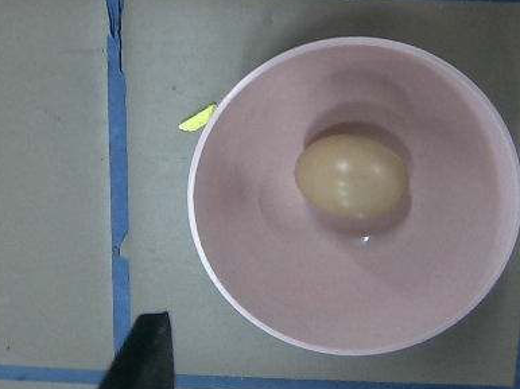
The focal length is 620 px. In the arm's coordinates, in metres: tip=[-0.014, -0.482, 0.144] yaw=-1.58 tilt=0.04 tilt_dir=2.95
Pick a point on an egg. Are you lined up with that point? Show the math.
Egg: pixel (354, 178)
Where the gripper would land: (338, 176)
Error right in the image ≈ 0.008 m
Error up in the image ≈ -0.001 m
Image right, in the arm's axes = (cos(yaw), sin(yaw)) = (cos(-1.58), sin(-1.58)) = (-0.009, -1.000)
Image up, in the arm's axes = (-sin(yaw), cos(yaw)) = (1.000, -0.009)
Move = error right · image right + error up · image up = 0.008 · (-0.009, -1.000) + (-0.001) · (1.000, -0.009) = (-0.001, -0.008) m
New position = tip + move = (-0.014, -0.482) + (-0.001, -0.008) = (-0.015, -0.490) m
Length of the move = √((-0.001)² + (-0.008)²) = 0.008 m
Lined up (within 0.02 m)? 0.008 < 0.02, so yes
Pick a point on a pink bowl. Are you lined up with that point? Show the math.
Pink bowl: pixel (334, 290)
Where the gripper would land: (338, 176)
Error right in the image ≈ -0.002 m
Error up in the image ≈ -0.062 m
Image right, in the arm's axes = (cos(yaw), sin(yaw)) = (cos(-1.58), sin(-1.58)) = (-0.009, -1.000)
Image up, in the arm's axes = (-sin(yaw), cos(yaw)) = (1.000, -0.009)
Move = error right · image right + error up · image up = -0.002 · (-0.009, -1.000) + (-0.062) · (1.000, -0.009) = (-0.062, 0.003) m
New position = tip + move = (-0.014, -0.482) + (-0.062, 0.003) = (-0.076, -0.479) m
Length of the move = √((-0.062)² + 0.003²) = 0.062 m
Lined up (within 0.02 m)? 0.062 ≥ 0.02, so no
